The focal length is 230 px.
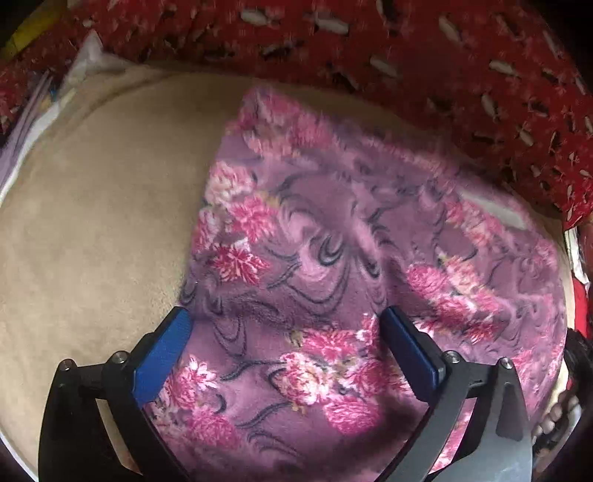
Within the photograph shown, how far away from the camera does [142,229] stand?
0.109m

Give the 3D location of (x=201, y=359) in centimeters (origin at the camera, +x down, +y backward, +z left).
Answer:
(5.3, -9.0, 4.0)

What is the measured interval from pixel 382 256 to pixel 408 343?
5.0 centimetres

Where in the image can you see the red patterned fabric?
[370, 45]

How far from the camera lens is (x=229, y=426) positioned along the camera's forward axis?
78 millimetres

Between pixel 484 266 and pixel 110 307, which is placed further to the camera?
pixel 484 266

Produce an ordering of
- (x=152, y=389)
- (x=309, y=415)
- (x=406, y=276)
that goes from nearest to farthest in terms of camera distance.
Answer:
(x=152, y=389) < (x=309, y=415) < (x=406, y=276)

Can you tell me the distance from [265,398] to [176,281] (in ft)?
0.232

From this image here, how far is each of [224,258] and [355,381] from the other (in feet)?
0.289

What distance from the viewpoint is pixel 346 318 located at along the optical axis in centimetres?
10.3

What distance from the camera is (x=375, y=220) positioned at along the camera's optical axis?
124 mm

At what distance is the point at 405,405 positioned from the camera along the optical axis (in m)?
0.088

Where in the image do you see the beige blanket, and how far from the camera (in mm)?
[92,223], 107 mm

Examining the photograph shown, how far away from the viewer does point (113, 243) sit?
0.106m

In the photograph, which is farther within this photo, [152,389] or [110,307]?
[110,307]

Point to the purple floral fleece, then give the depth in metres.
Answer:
(333, 260), 0.111 metres

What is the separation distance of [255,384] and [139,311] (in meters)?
0.068

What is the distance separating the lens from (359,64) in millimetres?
188

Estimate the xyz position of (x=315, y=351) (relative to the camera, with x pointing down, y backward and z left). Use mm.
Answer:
(50, -97, -12)

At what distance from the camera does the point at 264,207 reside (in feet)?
0.377
